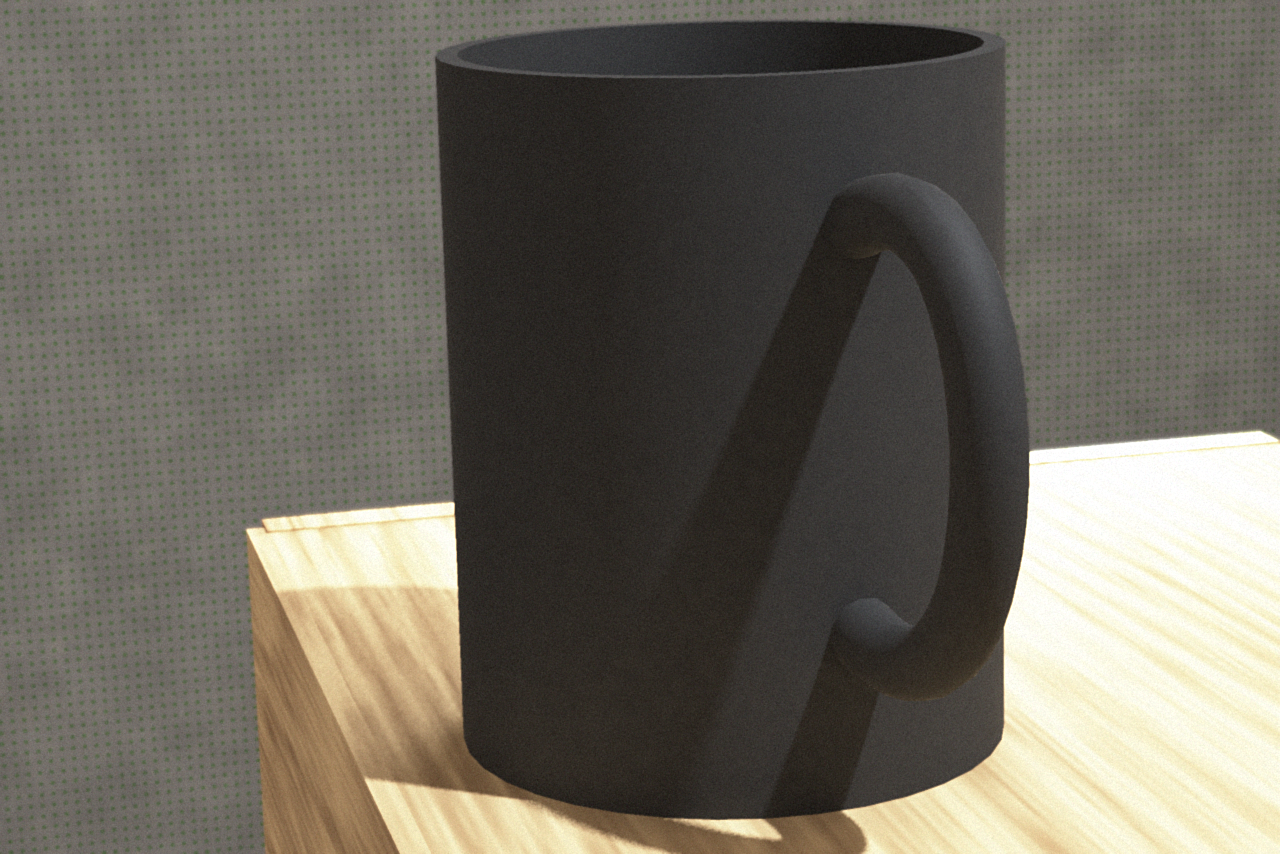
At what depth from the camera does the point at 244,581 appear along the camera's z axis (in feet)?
9.689

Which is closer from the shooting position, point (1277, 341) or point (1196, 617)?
point (1196, 617)

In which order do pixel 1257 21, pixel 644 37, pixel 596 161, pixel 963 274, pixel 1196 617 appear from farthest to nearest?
pixel 1257 21 → pixel 1196 617 → pixel 644 37 → pixel 596 161 → pixel 963 274

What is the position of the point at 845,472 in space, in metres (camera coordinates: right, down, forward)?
(0.027, 0.006, 0.385)

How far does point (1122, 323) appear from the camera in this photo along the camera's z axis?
313.5 centimetres

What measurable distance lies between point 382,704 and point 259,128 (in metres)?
2.460

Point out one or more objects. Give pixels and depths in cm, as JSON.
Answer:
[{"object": "mug", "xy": [731, 410], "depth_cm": 38.1}]

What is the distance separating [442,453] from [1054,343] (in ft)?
2.215

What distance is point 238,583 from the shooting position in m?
2.952

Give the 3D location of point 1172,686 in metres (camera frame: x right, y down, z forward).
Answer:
(0.082, 0.040, 0.444)

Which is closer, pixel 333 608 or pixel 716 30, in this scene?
pixel 716 30

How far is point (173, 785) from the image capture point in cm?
298.1

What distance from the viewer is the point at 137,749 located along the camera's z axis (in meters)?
2.963

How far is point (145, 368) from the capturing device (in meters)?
2.881

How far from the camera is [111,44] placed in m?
2.806

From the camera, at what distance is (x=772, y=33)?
0.445 metres

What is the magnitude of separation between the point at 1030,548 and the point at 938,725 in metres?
0.125
